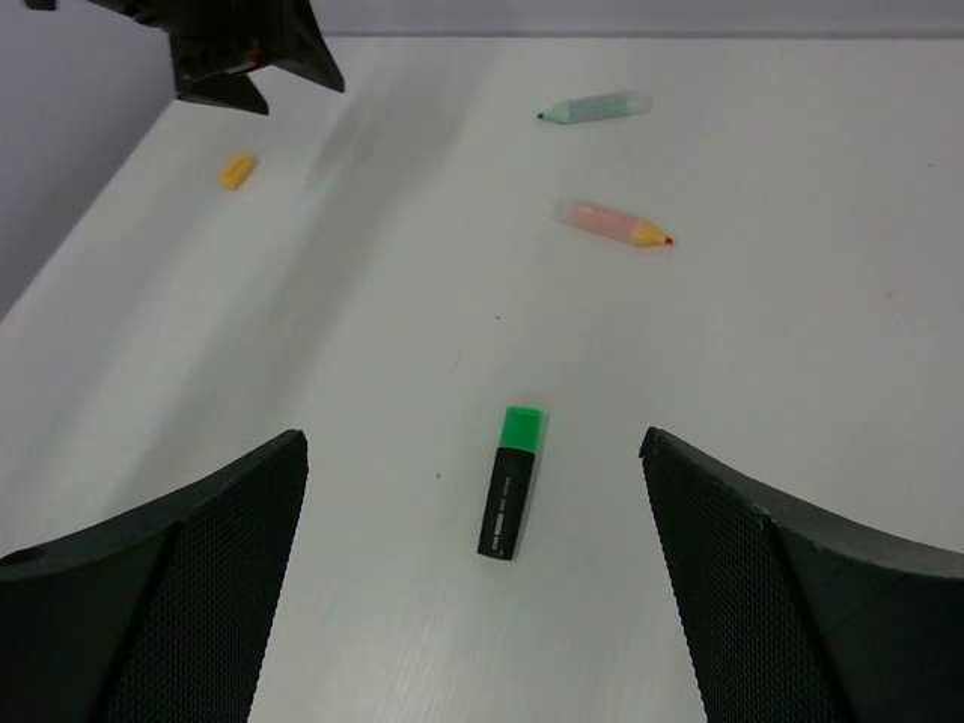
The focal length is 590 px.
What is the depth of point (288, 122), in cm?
67.4
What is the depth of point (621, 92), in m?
0.57
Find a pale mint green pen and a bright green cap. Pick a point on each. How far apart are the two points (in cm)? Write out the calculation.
Pale mint green pen: at (618, 104), depth ≈ 55.8 cm
Bright green cap: at (523, 420), depth ≈ 41.8 cm
Difference across the image ≈ 30.4 cm
Depth difference = 55.8 − 41.8 = 14.0 cm
Straight-line distance = √(difference across the image² + depth difference²) = √(30.4² + 14.0²) = 33.5 cm
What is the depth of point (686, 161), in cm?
51.3
